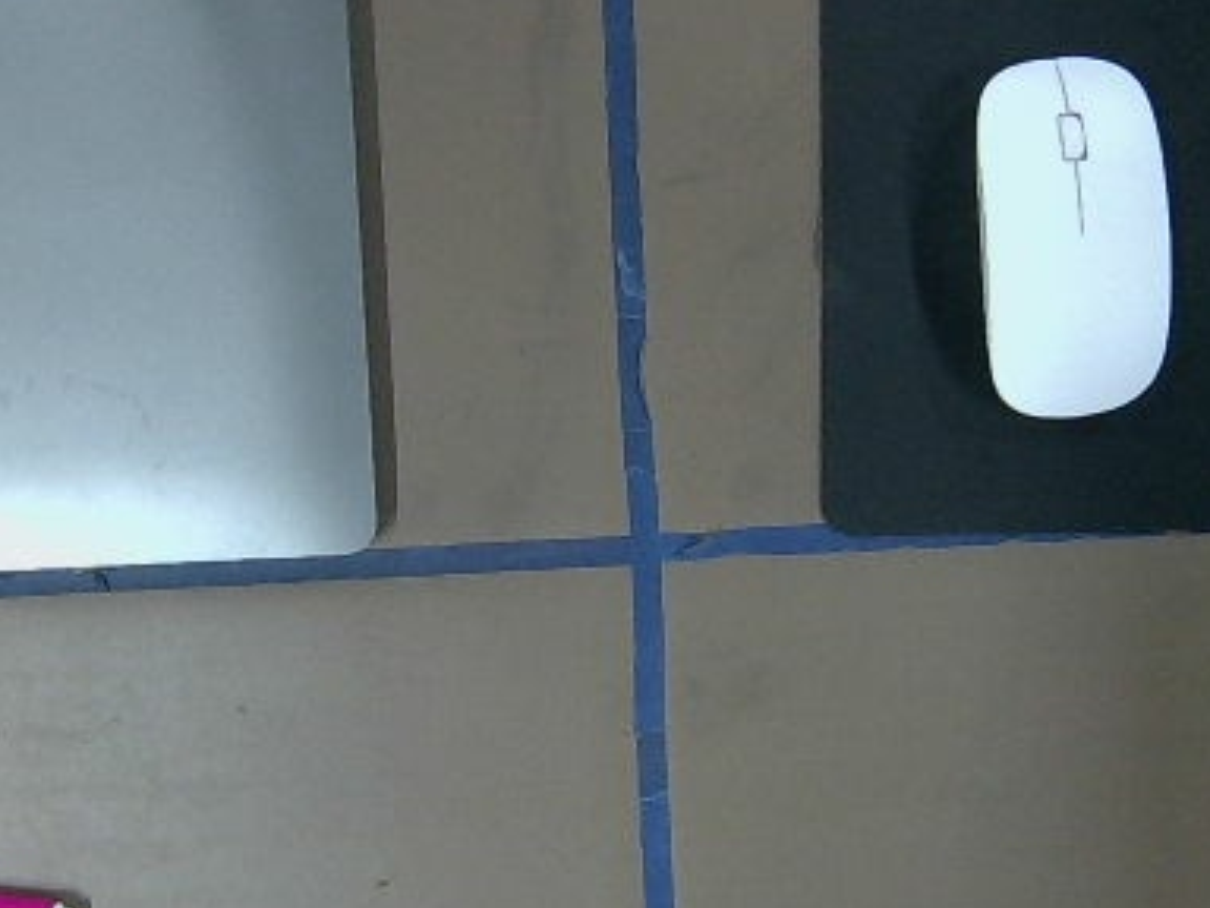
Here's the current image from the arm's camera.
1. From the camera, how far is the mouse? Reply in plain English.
450 mm from the camera.
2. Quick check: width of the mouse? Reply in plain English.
57 mm
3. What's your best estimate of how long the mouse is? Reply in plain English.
It's about 111 mm long.
